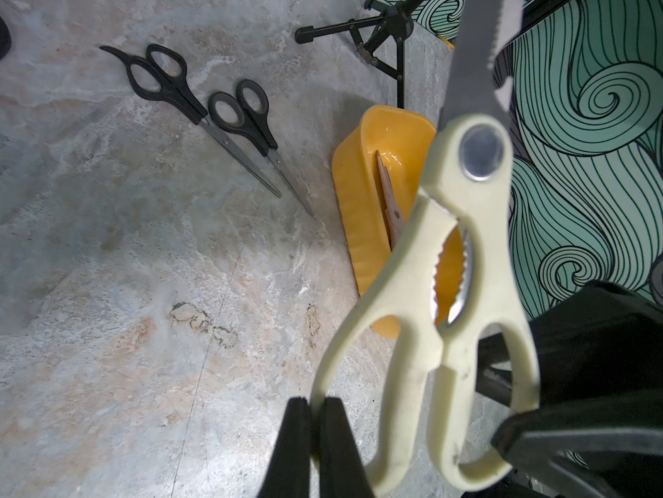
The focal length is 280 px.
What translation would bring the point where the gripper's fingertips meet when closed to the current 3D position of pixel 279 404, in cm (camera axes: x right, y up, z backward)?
(-4.0, -7.5, -14.5)

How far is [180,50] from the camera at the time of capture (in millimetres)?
239

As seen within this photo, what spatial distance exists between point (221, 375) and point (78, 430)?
0.087 meters

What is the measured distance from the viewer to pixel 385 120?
319 millimetres

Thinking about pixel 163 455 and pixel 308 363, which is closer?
pixel 163 455

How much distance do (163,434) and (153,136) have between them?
8.13 inches

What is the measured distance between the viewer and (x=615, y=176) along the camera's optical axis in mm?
559

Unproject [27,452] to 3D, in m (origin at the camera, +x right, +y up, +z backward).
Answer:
(-0.170, -0.106, -0.142)

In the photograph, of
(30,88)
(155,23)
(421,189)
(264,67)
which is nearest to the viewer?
(421,189)

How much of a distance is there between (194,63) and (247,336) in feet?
0.759

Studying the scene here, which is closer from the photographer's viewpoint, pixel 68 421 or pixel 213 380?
pixel 68 421

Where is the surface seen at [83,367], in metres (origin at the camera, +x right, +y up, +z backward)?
(-0.155, -0.069, -0.163)

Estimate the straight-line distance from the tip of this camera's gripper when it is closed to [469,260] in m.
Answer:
0.077

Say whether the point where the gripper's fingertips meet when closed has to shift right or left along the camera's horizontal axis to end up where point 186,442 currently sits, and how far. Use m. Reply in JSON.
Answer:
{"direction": "left", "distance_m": 0.098}

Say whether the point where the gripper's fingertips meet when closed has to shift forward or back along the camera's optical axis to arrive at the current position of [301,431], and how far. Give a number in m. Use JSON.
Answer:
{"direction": "back", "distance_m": 0.018}

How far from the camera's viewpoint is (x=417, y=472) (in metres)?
0.327

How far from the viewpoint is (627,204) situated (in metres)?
0.552

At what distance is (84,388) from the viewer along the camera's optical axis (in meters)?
0.161

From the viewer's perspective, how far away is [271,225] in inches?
10.47

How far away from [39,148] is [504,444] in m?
0.290

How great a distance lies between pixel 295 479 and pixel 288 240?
0.224 m

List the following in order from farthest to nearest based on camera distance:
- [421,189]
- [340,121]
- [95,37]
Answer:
[340,121], [95,37], [421,189]

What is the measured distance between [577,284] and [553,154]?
0.257 metres

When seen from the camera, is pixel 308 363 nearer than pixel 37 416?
No

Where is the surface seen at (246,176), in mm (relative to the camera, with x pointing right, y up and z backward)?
(-81, 63, -258)

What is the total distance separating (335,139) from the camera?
343mm

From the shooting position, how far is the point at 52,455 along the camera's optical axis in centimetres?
14.8
